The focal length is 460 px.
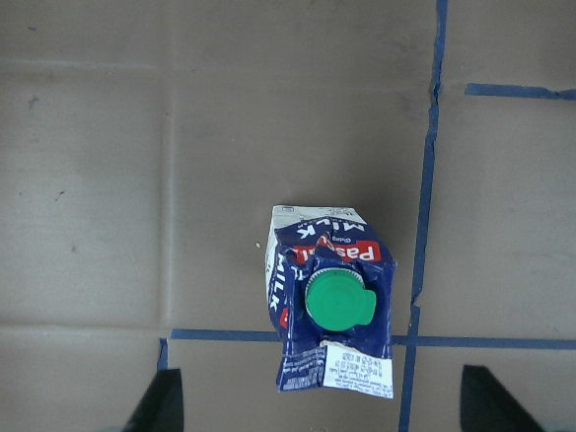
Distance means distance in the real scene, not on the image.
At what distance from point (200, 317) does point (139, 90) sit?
0.696 ft

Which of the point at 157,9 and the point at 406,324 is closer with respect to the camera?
the point at 157,9

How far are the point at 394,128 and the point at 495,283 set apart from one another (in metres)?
0.176

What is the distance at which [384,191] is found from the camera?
420 mm

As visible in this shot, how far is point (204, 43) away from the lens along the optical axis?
1.297ft

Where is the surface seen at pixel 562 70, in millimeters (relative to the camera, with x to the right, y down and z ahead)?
(246, -131, 411)

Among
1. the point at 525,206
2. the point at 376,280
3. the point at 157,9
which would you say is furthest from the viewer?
the point at 525,206

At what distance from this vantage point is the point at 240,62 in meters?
0.399

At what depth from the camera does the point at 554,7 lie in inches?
15.85

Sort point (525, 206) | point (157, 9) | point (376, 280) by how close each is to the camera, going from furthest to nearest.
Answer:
point (525, 206)
point (157, 9)
point (376, 280)

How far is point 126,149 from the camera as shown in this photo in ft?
1.330

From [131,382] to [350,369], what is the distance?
275 millimetres

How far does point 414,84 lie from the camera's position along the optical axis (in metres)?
0.407

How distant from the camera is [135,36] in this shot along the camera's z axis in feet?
1.287

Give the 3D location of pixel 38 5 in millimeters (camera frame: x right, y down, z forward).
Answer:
(-212, -179, 386)

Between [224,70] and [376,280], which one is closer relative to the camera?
[376,280]

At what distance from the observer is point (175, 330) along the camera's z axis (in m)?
0.430

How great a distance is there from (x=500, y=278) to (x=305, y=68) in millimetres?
267

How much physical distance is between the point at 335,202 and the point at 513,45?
209 mm

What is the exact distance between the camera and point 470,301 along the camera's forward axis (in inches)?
17.22

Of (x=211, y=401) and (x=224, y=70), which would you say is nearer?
(x=224, y=70)

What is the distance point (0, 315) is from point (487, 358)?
0.463 m

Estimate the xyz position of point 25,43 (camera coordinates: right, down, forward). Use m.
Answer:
(-0.226, -0.148, 0.390)
